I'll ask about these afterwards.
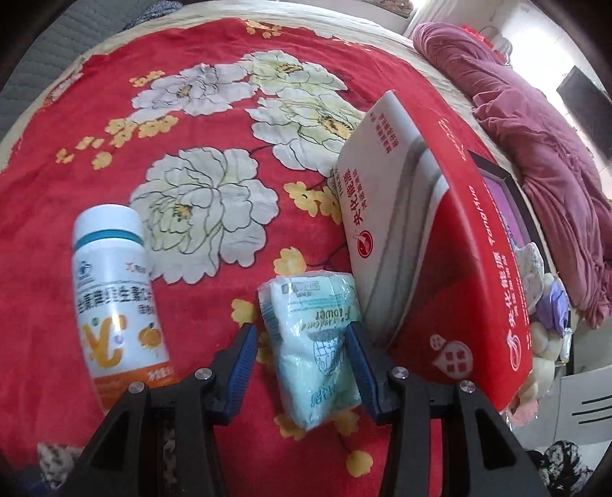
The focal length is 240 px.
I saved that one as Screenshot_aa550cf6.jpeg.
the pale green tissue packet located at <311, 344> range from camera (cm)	10
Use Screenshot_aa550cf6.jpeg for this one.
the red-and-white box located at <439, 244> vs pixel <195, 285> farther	pixel <195, 285>
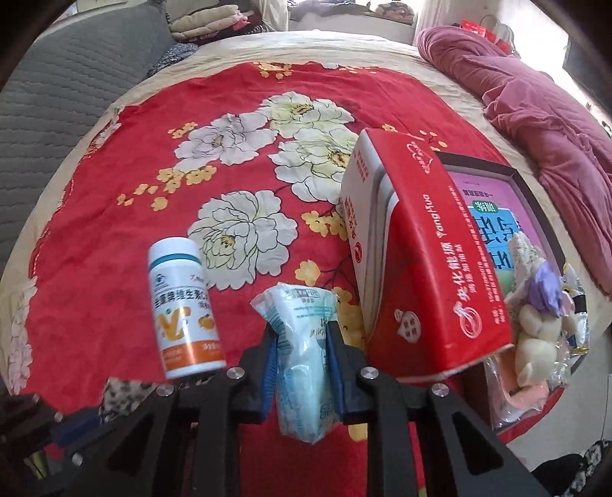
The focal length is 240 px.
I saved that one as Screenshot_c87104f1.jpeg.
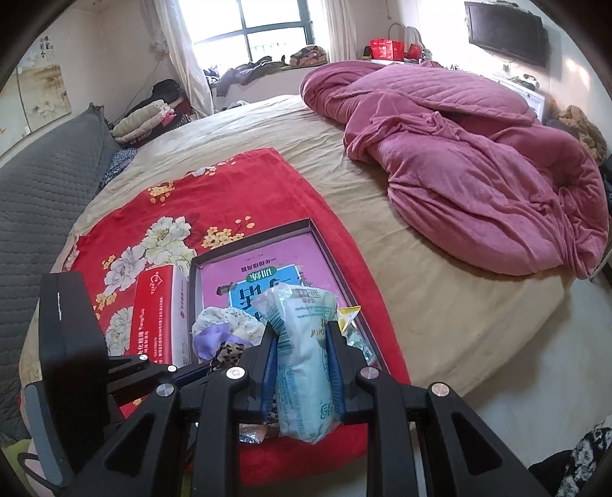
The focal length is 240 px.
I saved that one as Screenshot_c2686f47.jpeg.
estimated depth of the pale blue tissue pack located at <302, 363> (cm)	9
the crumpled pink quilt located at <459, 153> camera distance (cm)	31
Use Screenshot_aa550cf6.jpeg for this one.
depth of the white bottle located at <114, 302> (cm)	8
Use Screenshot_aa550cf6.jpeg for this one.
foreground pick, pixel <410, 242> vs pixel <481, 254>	pixel <481, 254>
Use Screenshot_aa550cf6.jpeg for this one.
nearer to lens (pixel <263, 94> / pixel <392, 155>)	pixel <392, 155>
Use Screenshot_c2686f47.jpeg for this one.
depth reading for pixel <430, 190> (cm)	34
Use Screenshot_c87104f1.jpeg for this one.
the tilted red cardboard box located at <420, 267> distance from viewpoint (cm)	11
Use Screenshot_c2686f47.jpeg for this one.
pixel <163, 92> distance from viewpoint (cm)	163
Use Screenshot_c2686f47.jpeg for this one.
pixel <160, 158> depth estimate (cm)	96
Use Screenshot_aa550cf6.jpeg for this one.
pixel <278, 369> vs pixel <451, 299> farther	pixel <278, 369>
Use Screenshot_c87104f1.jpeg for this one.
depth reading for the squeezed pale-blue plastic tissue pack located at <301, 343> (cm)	10
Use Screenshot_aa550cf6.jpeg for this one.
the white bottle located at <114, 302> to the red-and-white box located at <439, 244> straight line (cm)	14
